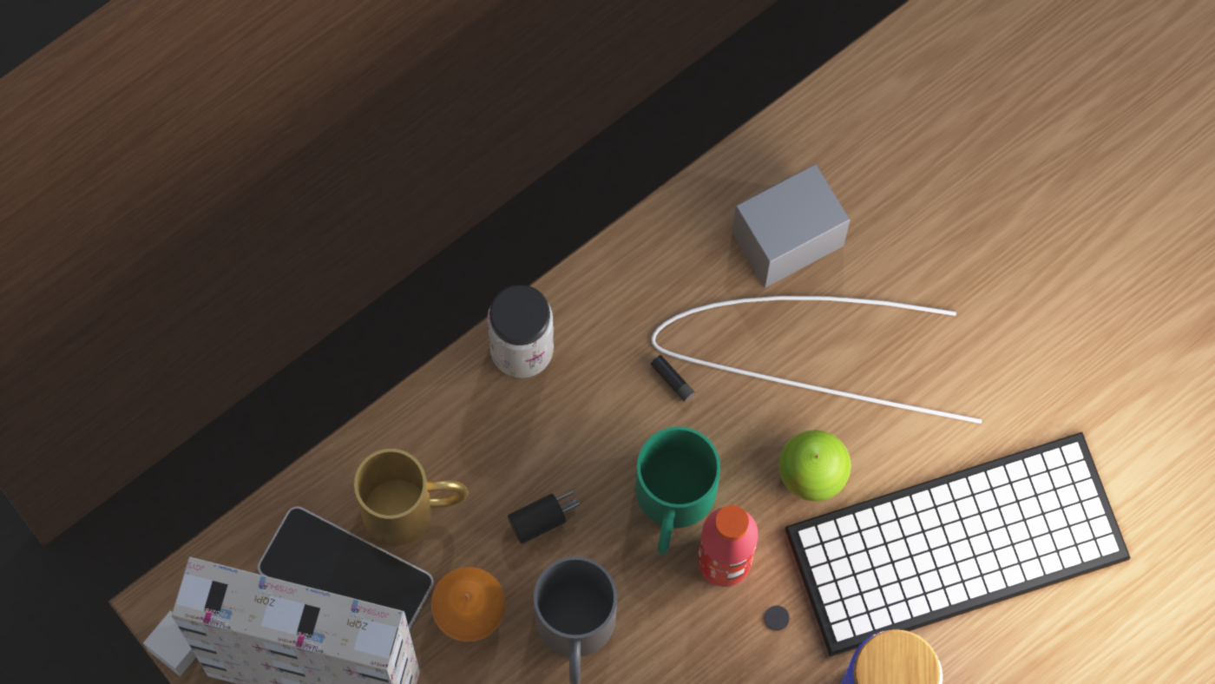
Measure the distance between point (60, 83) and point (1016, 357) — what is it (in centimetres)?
94.6

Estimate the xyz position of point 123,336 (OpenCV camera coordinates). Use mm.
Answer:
(-541, -6, 3526)

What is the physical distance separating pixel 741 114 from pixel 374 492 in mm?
1268

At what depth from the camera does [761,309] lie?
10.062ft

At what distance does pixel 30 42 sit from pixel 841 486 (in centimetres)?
161.6

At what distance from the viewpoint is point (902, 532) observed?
299.0 centimetres

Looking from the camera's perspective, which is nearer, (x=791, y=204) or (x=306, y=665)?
(x=306, y=665)

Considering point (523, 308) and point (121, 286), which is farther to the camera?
point (121, 286)

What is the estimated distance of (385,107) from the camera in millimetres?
3495

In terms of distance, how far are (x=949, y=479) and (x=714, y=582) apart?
24.6 cm

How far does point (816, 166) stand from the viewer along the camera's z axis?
3.02m

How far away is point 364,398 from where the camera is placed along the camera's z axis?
401.2cm

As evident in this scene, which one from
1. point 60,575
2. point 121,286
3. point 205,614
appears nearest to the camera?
point 205,614

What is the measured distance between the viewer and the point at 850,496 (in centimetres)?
301.4

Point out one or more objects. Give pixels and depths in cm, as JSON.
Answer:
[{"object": "bottle", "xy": [727, 546], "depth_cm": 286.4}, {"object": "phone", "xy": [343, 564], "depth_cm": 298.2}]

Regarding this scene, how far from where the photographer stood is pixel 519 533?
296.9cm

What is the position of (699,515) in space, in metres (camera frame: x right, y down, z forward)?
(0.087, 0.164, 2.981)

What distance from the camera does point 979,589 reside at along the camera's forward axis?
9.749 feet
